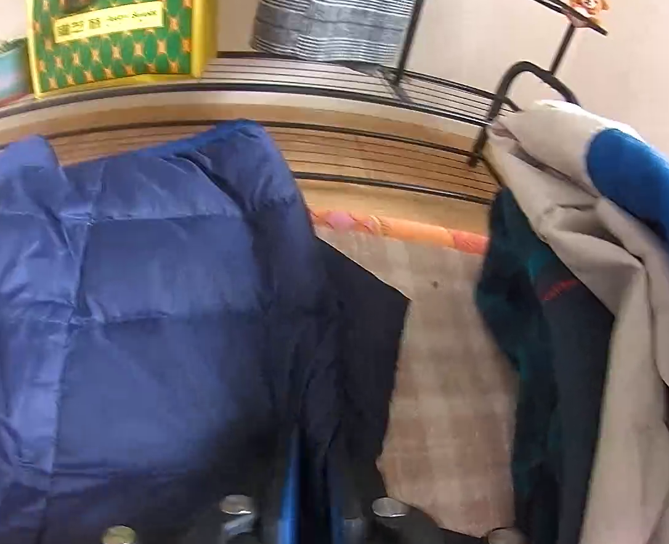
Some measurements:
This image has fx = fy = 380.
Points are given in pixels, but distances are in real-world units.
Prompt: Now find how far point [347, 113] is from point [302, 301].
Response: approx. 969mm

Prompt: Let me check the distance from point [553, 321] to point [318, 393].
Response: approx. 90mm

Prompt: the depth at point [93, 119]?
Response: approx. 817mm

